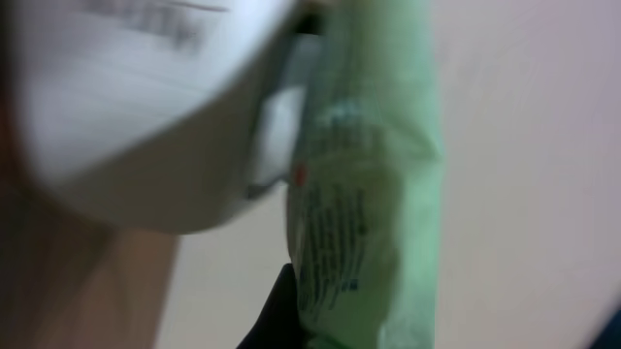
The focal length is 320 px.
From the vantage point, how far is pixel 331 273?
2.74 inches

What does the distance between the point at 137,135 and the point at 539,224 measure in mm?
278

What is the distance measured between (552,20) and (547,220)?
0.466 feet

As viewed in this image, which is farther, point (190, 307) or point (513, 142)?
point (190, 307)

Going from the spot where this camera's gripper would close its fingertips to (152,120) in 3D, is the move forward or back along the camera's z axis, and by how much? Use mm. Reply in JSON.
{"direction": "back", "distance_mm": 18}

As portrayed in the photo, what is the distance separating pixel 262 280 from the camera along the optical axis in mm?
274

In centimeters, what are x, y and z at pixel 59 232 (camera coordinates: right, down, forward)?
(-10.2, 2.4, 12.8)

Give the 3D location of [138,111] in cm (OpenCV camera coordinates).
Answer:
(-4.1, -1.5, 7.5)

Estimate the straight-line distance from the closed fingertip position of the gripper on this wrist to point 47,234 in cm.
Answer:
10.6

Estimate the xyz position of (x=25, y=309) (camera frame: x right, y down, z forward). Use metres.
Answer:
(-0.113, 0.055, 0.125)

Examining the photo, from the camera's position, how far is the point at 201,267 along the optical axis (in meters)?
0.276

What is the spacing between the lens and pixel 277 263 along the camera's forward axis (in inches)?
10.55

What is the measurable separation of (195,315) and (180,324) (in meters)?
0.019

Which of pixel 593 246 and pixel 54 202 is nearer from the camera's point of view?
pixel 54 202

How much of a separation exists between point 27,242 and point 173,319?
0.700ft

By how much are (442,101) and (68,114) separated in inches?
8.48

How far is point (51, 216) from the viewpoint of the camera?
0.397ft

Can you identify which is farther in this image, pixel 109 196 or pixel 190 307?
pixel 190 307

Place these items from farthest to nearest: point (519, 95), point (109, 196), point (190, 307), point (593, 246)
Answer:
point (190, 307), point (593, 246), point (519, 95), point (109, 196)

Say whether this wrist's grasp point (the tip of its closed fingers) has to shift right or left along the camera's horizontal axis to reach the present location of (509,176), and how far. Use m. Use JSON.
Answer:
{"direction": "right", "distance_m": 0.150}

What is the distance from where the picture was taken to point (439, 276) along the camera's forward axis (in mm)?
260

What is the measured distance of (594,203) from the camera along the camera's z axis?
9.12 inches

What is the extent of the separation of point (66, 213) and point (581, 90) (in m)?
0.306

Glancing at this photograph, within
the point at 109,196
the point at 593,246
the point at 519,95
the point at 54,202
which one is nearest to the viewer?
the point at 109,196

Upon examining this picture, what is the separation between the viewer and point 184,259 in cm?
27.5

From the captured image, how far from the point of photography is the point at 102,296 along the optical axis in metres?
0.179

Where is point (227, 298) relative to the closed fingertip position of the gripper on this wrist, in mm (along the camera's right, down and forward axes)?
(-72, 78, 187)
